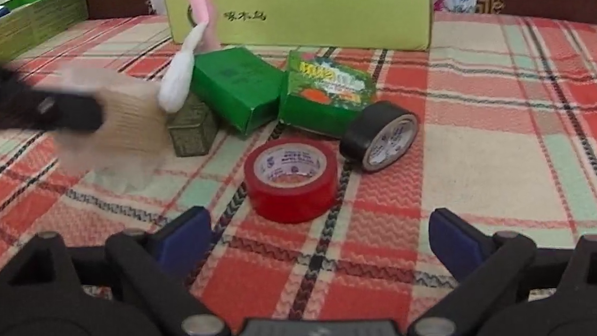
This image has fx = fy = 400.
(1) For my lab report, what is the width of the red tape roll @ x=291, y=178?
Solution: Somewhere near 4.4 centimeters.
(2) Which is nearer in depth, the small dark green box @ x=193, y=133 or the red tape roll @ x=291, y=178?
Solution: The red tape roll sits closer.
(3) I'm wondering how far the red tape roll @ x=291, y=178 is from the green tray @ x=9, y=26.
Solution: Roughly 54.8 centimeters.
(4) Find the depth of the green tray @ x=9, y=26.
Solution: I'd estimate 45.2 centimeters.
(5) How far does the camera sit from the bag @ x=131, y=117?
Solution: That's 19.6 centimeters.
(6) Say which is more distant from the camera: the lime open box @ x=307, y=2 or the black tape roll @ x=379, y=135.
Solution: Probably the lime open box.
